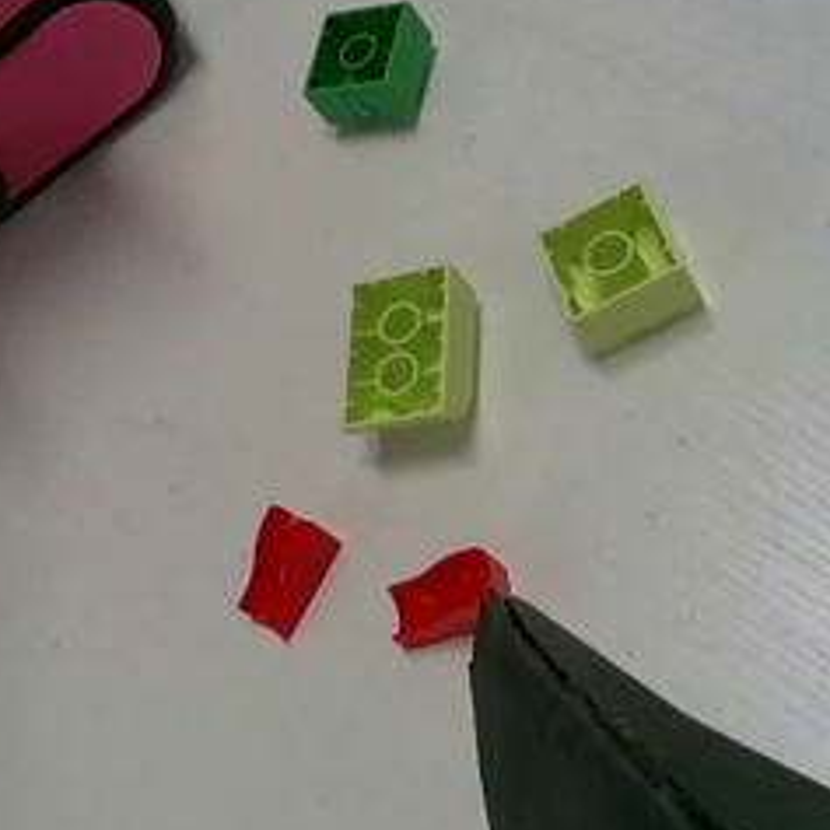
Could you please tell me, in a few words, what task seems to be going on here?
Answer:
Picking up or sorting toy bricks
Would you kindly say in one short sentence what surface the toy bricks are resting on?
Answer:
The toy bricks are on a white table.
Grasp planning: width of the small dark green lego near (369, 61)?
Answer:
0.040 m
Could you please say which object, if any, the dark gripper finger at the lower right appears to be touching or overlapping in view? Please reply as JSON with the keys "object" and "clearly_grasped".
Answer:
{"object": "red toy brick", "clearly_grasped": false}
